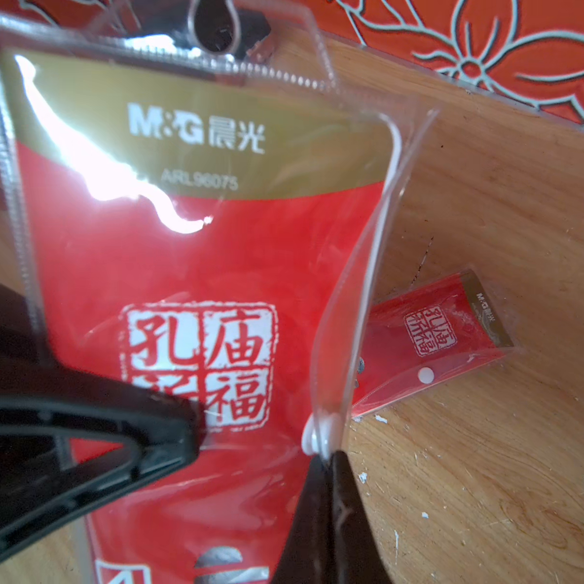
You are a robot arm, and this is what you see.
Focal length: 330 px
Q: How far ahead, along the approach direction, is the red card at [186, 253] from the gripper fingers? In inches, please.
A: Ignoring sideways offset, the red card at [186, 253] is ahead of the fingertips along the tool axis by 0.4 in.
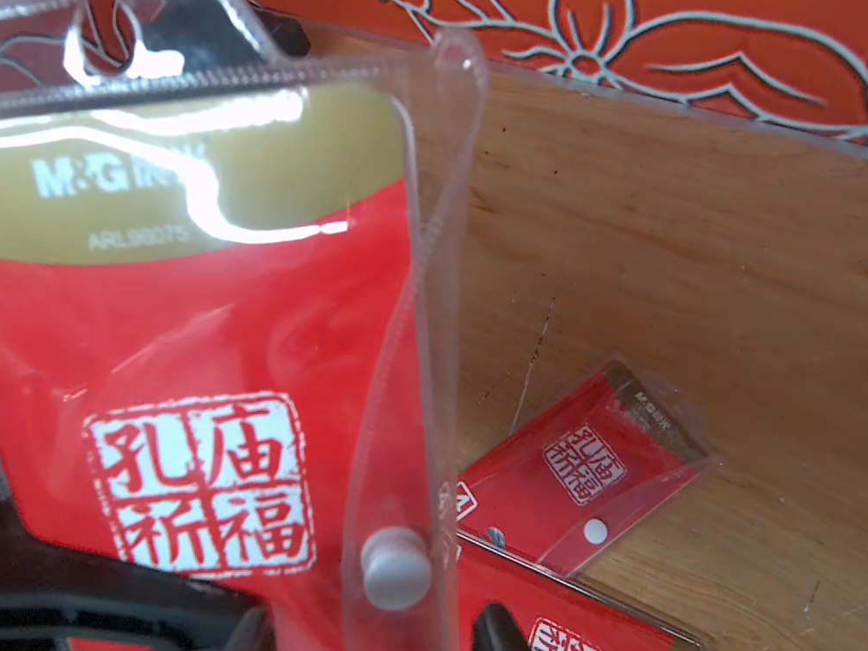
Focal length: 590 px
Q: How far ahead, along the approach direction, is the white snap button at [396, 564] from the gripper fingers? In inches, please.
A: Ignoring sideways offset, the white snap button at [396, 564] is ahead of the fingertips along the tool axis by 0.4 in.
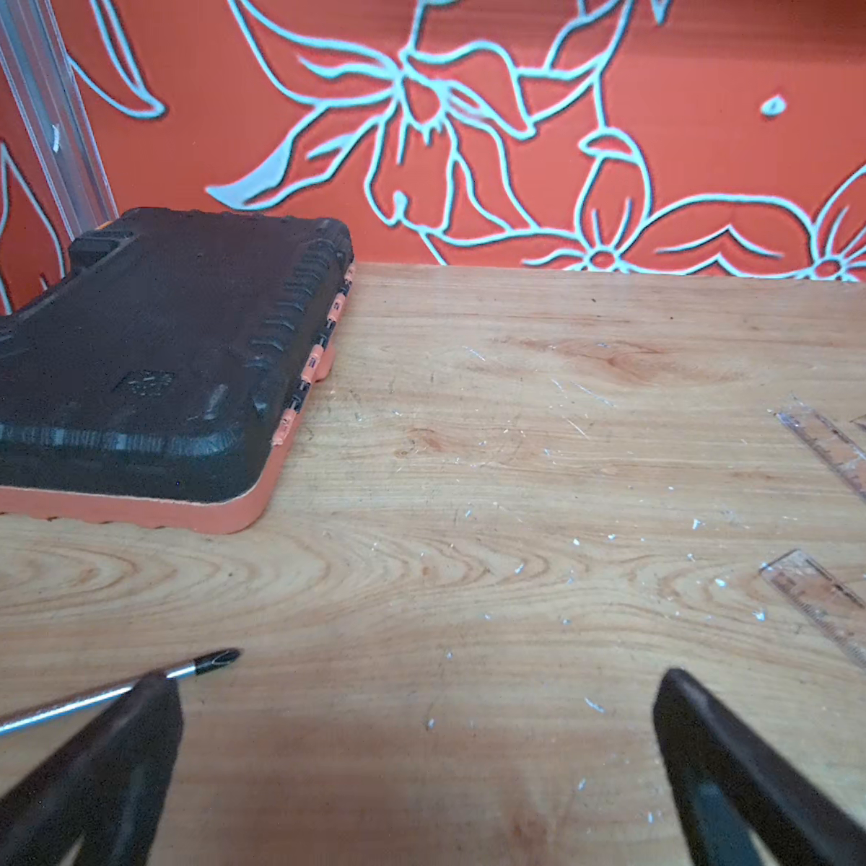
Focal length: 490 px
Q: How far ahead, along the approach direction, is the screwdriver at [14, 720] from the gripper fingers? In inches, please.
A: Ignoring sideways offset, the screwdriver at [14, 720] is ahead of the fingertips along the tool axis by 1.7 in.
